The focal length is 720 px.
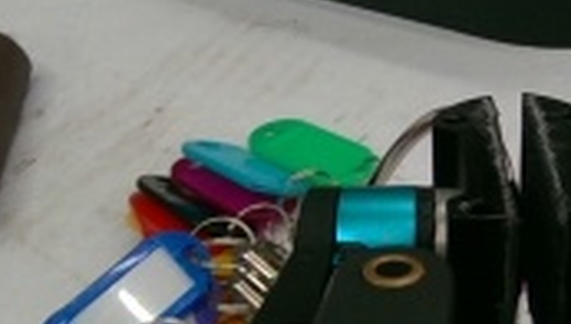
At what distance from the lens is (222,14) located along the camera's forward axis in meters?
0.318

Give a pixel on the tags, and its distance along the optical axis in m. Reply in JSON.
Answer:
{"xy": [229, 200], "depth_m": 0.206}

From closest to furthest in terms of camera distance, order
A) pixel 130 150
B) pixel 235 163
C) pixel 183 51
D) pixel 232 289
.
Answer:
1. pixel 232 289
2. pixel 235 163
3. pixel 130 150
4. pixel 183 51

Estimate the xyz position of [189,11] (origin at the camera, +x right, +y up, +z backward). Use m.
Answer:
(-0.039, 0.065, -0.330)

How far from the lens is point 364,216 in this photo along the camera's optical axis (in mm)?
93

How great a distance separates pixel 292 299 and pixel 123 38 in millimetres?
264

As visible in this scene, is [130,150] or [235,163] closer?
[235,163]

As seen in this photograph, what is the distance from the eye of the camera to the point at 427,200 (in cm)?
9.2

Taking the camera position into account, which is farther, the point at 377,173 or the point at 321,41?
the point at 321,41

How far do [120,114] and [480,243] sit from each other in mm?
221

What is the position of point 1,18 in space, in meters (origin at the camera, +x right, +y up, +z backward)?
(-0.131, 0.068, -0.385)

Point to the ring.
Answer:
(401, 153)

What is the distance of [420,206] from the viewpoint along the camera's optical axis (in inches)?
3.61

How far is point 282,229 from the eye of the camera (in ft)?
0.647

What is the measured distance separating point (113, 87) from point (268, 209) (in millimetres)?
124

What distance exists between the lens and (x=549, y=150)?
9.3cm

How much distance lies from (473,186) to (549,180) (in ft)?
0.034

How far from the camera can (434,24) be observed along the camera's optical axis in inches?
10.21

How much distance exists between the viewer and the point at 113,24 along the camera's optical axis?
342 millimetres
